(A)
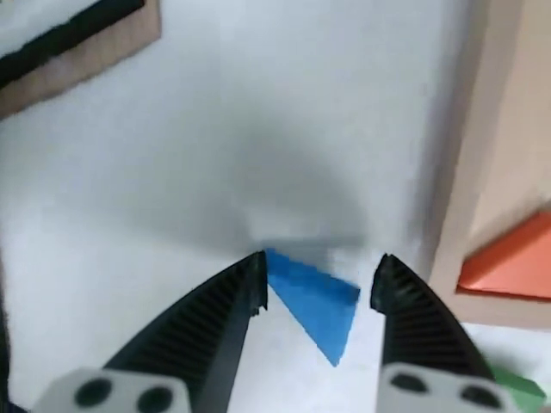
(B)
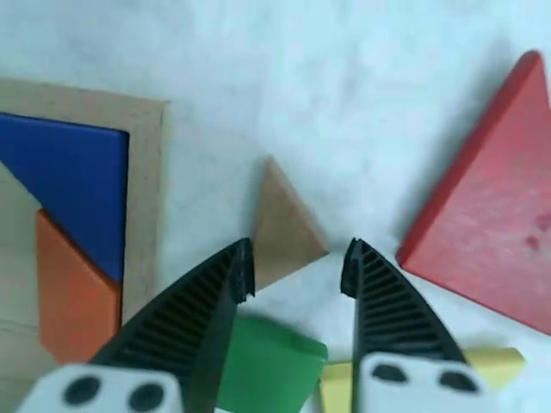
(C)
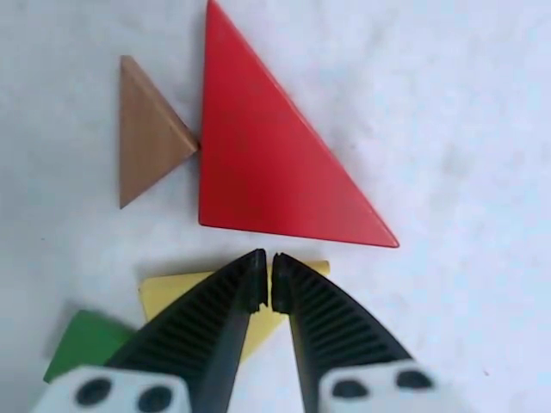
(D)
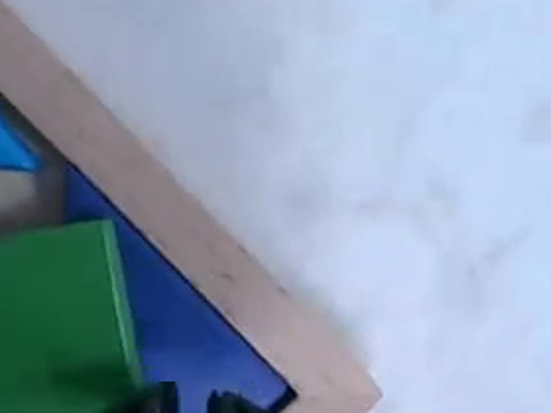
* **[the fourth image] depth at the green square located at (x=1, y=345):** 12.7 centimetres
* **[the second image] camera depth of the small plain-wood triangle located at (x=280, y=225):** 11.6 centimetres
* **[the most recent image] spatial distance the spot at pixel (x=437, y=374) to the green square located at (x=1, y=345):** 7.0 centimetres
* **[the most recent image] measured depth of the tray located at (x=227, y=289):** 13.4 centimetres
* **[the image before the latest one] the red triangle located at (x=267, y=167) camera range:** 11.8 centimetres
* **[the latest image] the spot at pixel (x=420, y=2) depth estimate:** 14.2 centimetres
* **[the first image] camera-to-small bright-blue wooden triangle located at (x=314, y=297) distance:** 11.9 centimetres
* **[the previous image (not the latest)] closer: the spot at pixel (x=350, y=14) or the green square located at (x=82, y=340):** the spot at pixel (x=350, y=14)
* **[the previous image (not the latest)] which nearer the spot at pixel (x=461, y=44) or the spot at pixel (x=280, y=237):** the spot at pixel (x=461, y=44)
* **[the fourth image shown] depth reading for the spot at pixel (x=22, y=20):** 12.8 centimetres
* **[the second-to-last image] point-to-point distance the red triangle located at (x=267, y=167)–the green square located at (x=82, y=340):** 9.3 centimetres
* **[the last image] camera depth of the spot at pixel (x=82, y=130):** 13.0 centimetres
